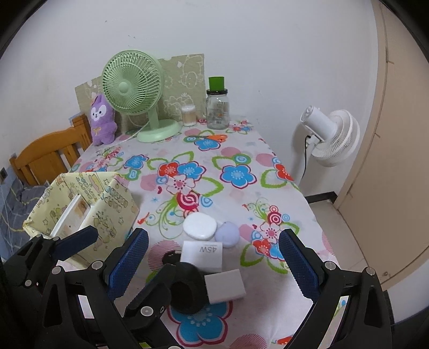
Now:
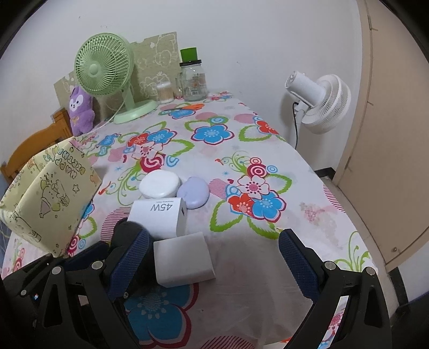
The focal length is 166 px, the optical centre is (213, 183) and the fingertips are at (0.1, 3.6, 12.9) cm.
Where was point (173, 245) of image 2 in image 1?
[219, 278]
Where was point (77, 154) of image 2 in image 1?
[121, 189]
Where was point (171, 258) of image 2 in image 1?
[218, 286]
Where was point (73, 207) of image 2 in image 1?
[118, 237]
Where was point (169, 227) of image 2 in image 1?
[215, 265]
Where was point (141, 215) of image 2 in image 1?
[192, 255]
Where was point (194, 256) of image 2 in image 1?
[234, 285]
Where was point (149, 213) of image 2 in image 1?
[199, 254]
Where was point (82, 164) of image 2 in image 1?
[125, 198]
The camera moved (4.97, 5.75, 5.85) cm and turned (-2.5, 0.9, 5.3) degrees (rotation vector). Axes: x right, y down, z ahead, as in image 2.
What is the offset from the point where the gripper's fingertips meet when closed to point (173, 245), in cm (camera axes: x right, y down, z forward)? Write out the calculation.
In image 1: (219, 278)
Lens distortion: too large to triangulate
Estimated depth ≈ 12.9 cm
Right of the camera ≈ -3.3 cm
Down from the camera ≈ 5.2 cm
From the fingertips = (right, down, depth) - fingertips = (-3.3, 5.2, 12.9) - (0.1, 3.6, 12.9) = (-3.4, 1.6, 0.0) cm
Between the fingers? maybe
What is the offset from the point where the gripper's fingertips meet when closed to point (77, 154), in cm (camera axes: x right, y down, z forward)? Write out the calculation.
In image 1: (121, 189)
Lens distortion: too large to triangulate
Estimated depth ≈ 18.1 cm
Right of the camera ≈ -20.2 cm
Down from the camera ≈ -4.4 cm
From the fingertips = (right, down, depth) - fingertips = (-20.2, -4.4, 18.1) - (0.1, 3.6, 12.9) = (-20.3, -8.0, 5.2) cm
Between the fingers? no
